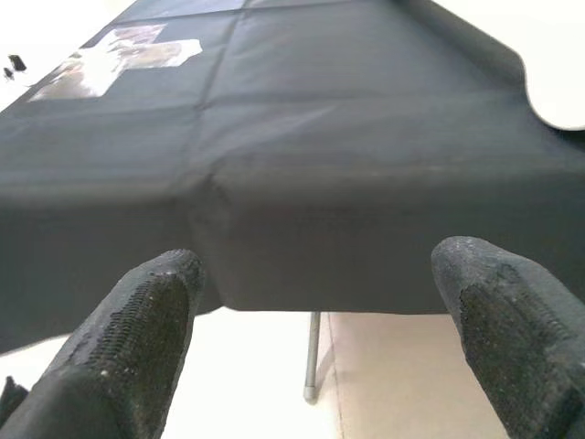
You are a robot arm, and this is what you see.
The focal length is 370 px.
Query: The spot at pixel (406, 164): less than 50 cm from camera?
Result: Yes.
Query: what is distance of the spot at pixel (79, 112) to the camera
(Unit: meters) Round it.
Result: 0.33 m.
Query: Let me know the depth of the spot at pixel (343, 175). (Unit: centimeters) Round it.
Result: 23 cm.
